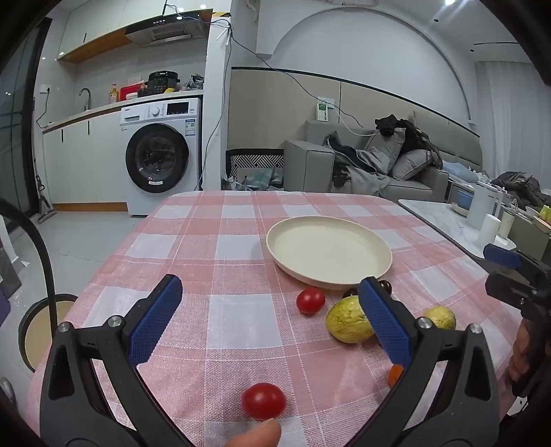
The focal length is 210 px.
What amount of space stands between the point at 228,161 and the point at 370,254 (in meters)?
1.69

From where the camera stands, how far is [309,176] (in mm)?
1235

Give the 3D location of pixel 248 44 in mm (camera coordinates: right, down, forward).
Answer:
(-194, -1585, 1479)

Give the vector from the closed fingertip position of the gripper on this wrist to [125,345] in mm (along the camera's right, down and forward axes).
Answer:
(-52, 12, -79)

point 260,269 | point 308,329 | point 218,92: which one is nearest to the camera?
point 308,329

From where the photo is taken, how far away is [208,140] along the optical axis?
1303 millimetres

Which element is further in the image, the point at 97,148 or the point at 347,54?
the point at 347,54

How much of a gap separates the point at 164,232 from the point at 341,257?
31.4 cm

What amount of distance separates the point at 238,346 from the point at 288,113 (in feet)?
6.31

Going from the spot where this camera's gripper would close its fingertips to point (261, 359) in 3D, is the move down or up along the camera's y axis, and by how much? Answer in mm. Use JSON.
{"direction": "down", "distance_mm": 96}

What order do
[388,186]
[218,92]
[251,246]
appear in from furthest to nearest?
[388,186], [218,92], [251,246]

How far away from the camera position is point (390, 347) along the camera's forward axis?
0.217ft

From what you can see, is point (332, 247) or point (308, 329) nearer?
point (308, 329)

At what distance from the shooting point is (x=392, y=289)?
24.5 cm

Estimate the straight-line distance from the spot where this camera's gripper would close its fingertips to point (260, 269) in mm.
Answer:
163

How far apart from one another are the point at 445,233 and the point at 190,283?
866 millimetres

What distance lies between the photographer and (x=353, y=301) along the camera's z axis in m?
0.17

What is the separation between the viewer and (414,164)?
4.664ft

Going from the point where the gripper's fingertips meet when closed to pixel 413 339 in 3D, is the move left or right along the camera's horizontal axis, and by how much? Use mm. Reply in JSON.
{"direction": "right", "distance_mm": 54}

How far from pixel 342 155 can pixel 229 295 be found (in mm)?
1252

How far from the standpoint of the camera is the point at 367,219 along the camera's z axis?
0.47 m

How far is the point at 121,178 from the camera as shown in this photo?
1.33 meters

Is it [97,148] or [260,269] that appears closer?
[260,269]

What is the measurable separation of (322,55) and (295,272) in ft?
7.05

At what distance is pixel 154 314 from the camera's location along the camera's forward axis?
76 mm

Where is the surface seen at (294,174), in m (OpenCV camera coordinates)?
(0.177, -0.289, 1.465)

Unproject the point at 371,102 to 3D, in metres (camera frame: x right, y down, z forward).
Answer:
(1.039, -1.144, 1.757)
